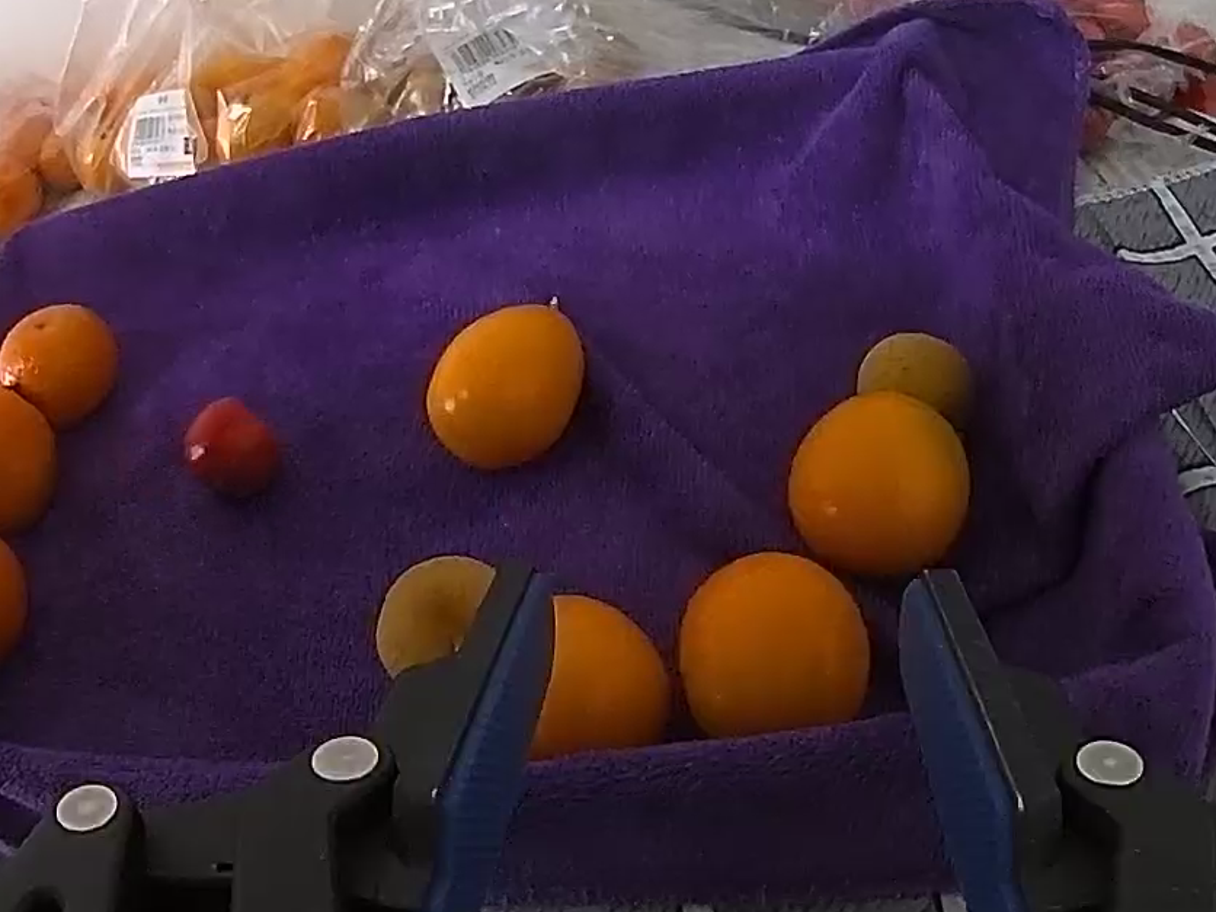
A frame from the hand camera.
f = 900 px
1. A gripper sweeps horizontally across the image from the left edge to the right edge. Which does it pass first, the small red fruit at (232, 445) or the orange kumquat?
The small red fruit
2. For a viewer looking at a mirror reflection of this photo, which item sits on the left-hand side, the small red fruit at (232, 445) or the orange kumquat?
The orange kumquat
